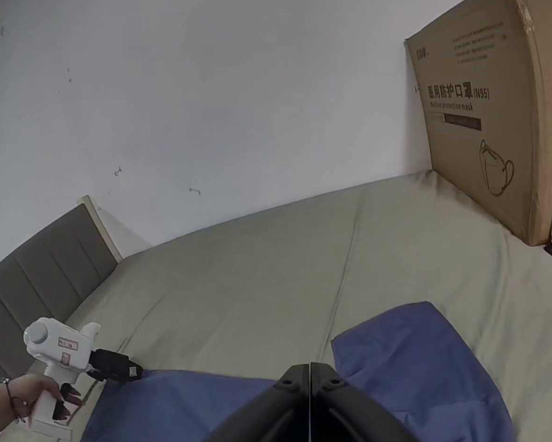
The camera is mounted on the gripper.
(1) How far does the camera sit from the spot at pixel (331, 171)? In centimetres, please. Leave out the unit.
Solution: 96.7
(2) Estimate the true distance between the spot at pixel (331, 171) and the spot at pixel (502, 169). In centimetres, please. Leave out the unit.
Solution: 61.0
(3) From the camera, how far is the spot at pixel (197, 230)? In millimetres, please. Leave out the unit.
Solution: 1153
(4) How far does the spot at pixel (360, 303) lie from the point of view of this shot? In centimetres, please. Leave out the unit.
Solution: 40.1
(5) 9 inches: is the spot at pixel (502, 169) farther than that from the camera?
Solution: Yes
